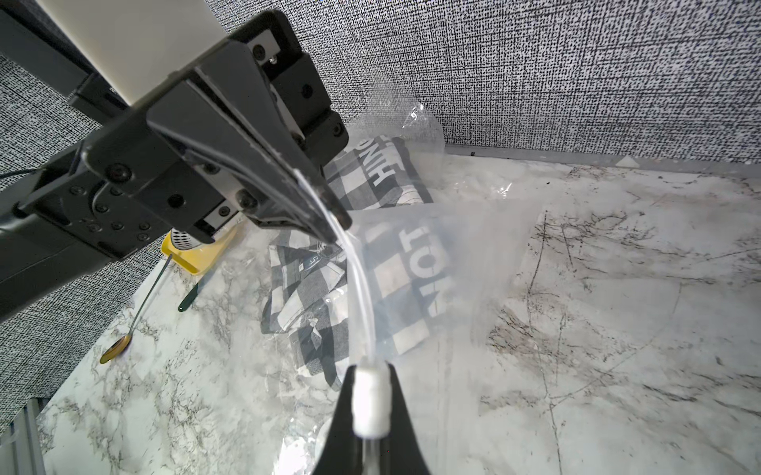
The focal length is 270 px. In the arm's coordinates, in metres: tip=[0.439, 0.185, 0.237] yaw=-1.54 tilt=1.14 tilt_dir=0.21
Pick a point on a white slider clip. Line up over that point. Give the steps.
White slider clip: pixel (370, 412)
Going straight down, the gripper lands at: (454, 423)
Error right in the image ≈ 0.008 m (as if seen from straight overhead; perspective puts the point's pixel left of the landing spot)
Error up in the image ≈ -0.010 m (as if seen from straight overhead; perspective puts the point's pixel above the landing spot)
Image right, in the arm's axes = (cos(yaw), sin(yaw)) = (cos(-1.54), sin(-1.54)) = (0.031, -1.000)
Image up, in the arm's axes = (-sin(yaw), cos(yaw)) = (1.000, 0.031)
Move = error right × image right + error up × image up = 0.008 × (0.031, -1.000) + (-0.010) × (1.000, 0.031) = (-0.010, -0.008) m
Target = tip + move = (0.439, 0.185) + (-0.010, -0.008) = (0.429, 0.177) m
Length of the move = √((-0.010)² + (-0.008)²) = 0.013 m
Lined up to begin with (within 0.02 m)? 0.013 < 0.02, so yes
